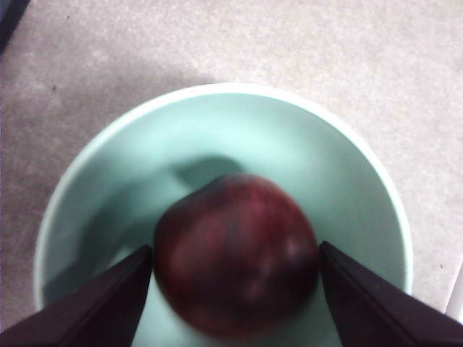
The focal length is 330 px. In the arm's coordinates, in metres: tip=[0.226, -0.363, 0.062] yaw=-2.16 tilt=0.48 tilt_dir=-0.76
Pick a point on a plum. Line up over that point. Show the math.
Plum: pixel (236, 253)
Spot straight below the gripper: (239, 252)
Error right in the picture ≈ -0.004 m
Error up in the picture ≈ 0.004 m
Picture right, in the arm's axes = (cos(yaw), sin(yaw)) = (cos(-2.16), sin(-2.16)) = (-0.556, -0.831)
Picture up, in the arm's axes = (-sin(yaw), cos(yaw)) = (0.831, -0.556)
Move = error right * picture right + error up * picture up = -0.004 * (-0.556, -0.831) + 0.004 * (0.831, -0.556) = (0.006, 0.001) m
Goal = tip + move = (0.226, -0.363) + (0.006, 0.001) = (0.232, -0.362) m
Distance to move = sqrt(0.006^2 + 0.001^2) = 0.006 m
Already lined up (within 0.02 m)? 0.006 < 0.02, so yes
